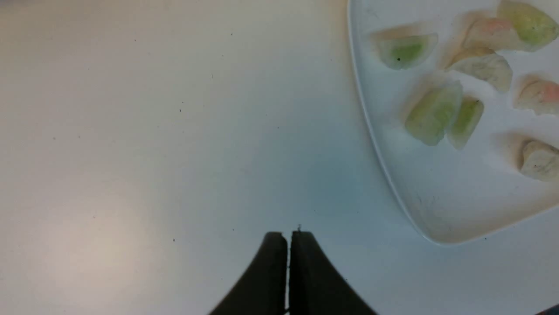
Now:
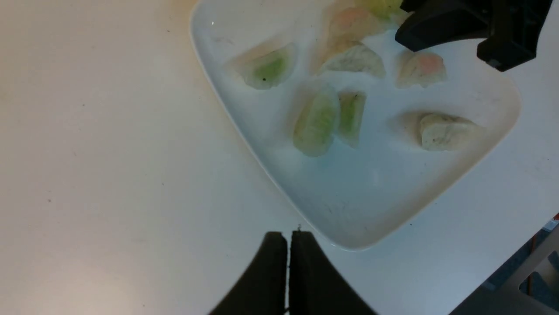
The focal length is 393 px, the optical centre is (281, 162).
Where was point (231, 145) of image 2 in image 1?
[349, 111]
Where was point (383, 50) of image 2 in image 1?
[515, 66]
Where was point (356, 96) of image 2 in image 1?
[477, 101]
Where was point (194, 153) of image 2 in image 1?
[315, 108]
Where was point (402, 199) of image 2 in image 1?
[487, 212]
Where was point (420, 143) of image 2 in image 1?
[519, 165]
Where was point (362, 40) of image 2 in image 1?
[498, 51]
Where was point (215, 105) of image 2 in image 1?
[346, 70]
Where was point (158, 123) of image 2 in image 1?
[292, 70]
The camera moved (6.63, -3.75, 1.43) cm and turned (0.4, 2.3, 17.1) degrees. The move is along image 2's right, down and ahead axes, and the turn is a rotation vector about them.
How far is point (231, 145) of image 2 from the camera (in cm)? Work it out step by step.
In image 1: (349, 111)
Lens distortion: small
Corrected for the turn = (349, 111) rotated by (-0.4, -2.3, -17.1) degrees = (316, 99)
Shift in x = 316 - 231 = 85 px
Pixels from centre = 316 - 281 = 35 px
Depth = (focal length * move right - pixels from centre * move ahead) / shift = (393 * 6.63 - 35 * 1.43) / 85 = (2605.59 - 50.05) / 85 = 2555.54 / 85 = 30.1 cm
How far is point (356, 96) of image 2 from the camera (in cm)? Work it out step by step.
In image 1: (477, 101)
Lens distortion: small
Corrected for the turn = (477, 101) rotated by (-0.4, -2.3, -17.1) degrees = (432, 53)
Shift in x = 432 - 356 = 76 px
Pixels from centre = 432 - 281 = 151 px
Depth = (focal length * move right - pixels from centre * move ahead) / shift = (393 * 6.63 - 151 * 1.43) / 76 = (2605.59 - 215.93) / 76 = 2389.66 / 76 = 31.4 cm
